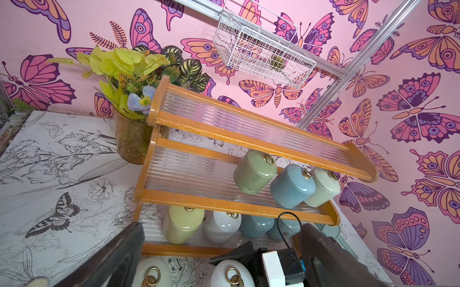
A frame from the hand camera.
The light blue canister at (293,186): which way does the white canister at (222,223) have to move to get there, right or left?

Right

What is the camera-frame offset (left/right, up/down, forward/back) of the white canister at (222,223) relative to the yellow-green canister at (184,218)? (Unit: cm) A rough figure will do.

Right 8 centimetres, down 3 centimetres, forward 4 centimetres

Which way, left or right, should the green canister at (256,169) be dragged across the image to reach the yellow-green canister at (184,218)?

Left

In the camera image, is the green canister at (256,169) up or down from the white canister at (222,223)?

Up

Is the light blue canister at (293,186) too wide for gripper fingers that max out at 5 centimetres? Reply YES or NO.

YES

